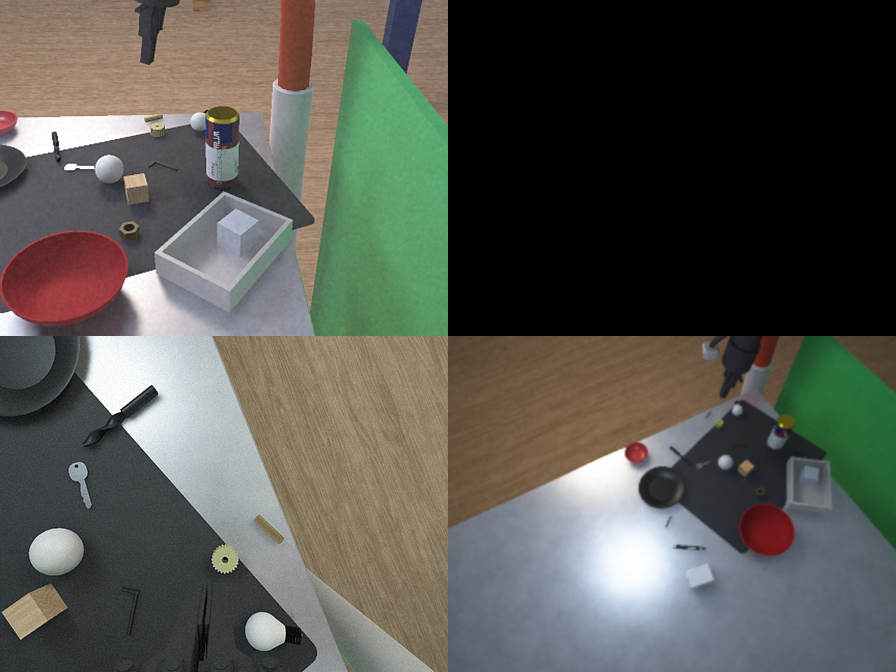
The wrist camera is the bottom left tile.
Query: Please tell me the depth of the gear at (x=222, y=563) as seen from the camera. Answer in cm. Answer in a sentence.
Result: The depth of the gear at (x=222, y=563) is 27.7 centimetres.
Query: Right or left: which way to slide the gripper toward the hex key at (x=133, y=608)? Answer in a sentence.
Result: Relative to my fingers, the hex key at (x=133, y=608) is on my left.
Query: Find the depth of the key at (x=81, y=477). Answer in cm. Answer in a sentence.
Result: Relative to the camera, the key at (x=81, y=477) sits at a depth of 29.2 centimetres.
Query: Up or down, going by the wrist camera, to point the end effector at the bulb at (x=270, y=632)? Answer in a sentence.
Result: For the fingers to point right at the bulb at (x=270, y=632), the wrist-cam view says move down.
